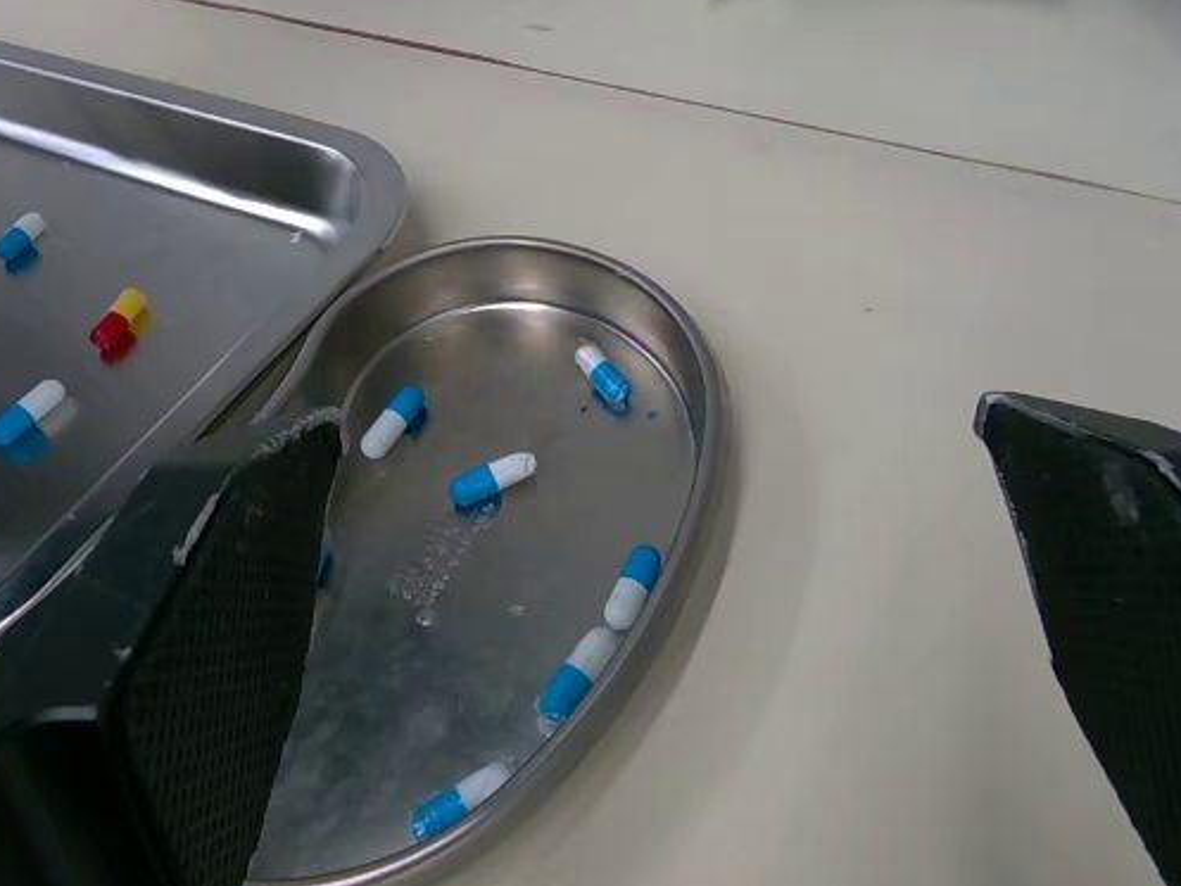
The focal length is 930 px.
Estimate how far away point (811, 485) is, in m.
0.217
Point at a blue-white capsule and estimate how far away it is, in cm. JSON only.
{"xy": [445, 808], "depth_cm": 17.0}
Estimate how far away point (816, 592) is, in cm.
19.7
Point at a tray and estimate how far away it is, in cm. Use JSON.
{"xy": [450, 618], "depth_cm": 20.4}
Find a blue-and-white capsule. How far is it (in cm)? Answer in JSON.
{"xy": [409, 404], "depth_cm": 24.1}
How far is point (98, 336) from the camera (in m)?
0.270
